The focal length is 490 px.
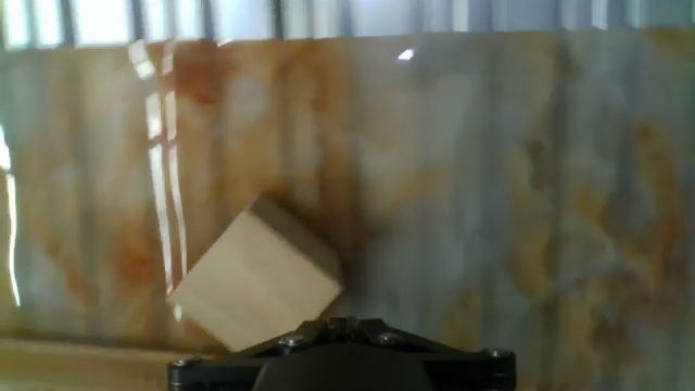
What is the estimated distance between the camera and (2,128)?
274 millimetres

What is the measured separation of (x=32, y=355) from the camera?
26.7cm

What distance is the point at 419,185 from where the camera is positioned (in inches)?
11.29

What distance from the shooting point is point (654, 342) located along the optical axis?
11.94 inches

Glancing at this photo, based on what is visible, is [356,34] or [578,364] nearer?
[356,34]

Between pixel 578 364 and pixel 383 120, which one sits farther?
pixel 578 364

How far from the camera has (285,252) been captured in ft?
0.750

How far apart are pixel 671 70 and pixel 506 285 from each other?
0.505 feet

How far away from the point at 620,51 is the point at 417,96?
0.384ft

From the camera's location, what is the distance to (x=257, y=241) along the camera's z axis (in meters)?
0.228

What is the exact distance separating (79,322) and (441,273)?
0.708 ft

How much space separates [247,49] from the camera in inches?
10.78

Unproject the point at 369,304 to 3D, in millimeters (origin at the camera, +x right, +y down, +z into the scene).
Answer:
(12, 69, 296)

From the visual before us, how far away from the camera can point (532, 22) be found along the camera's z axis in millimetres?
278

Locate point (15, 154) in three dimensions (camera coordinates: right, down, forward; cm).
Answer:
(-18.8, -2.0, 27.7)

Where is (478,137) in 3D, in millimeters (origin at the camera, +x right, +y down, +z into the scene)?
(74, -31, 284)

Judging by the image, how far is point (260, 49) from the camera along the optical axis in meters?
0.274

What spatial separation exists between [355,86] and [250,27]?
6.7 centimetres

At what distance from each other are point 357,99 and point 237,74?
0.069 metres

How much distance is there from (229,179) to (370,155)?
8.3 centimetres
